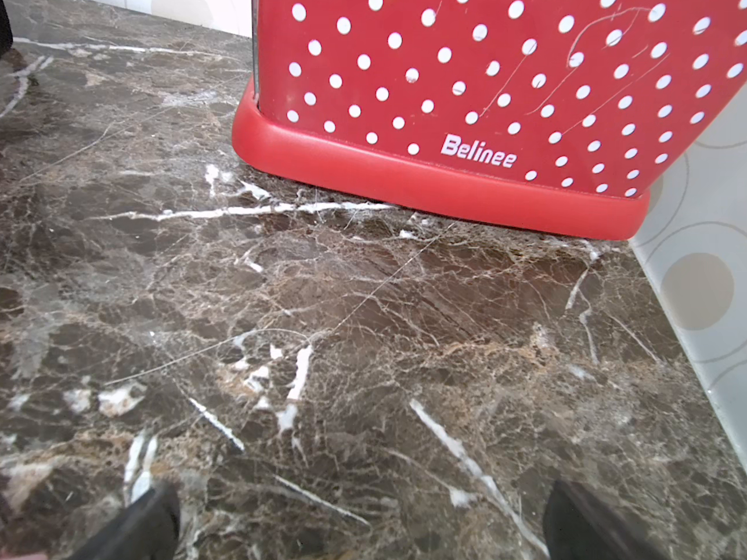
To aim at the toaster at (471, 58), must I shift up or down in what my camera sees?
A. up
B. down
A
Relative to where the hand is now, is the toaster left or right?
A. right
B. left
A
Going 9 centimetres along the direction the fingers point: short of the toaster still?
A. Yes
B. No
A
